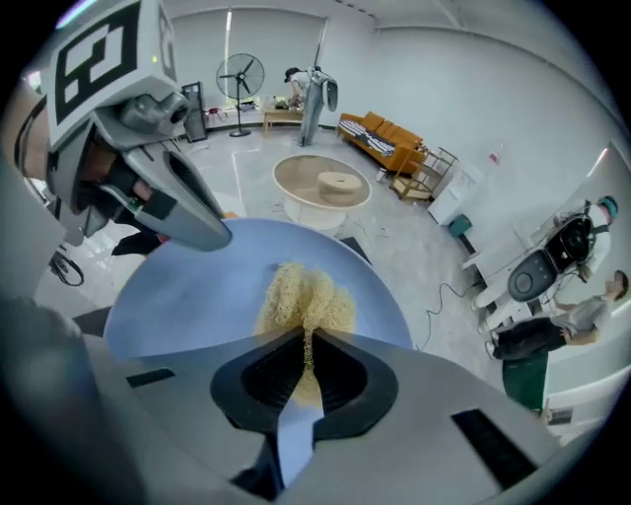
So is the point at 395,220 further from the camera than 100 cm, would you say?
yep
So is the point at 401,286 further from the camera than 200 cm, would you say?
nope
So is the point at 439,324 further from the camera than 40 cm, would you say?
yep
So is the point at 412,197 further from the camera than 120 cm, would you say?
yep
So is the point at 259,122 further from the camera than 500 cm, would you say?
nope
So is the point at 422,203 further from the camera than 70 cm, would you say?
yep
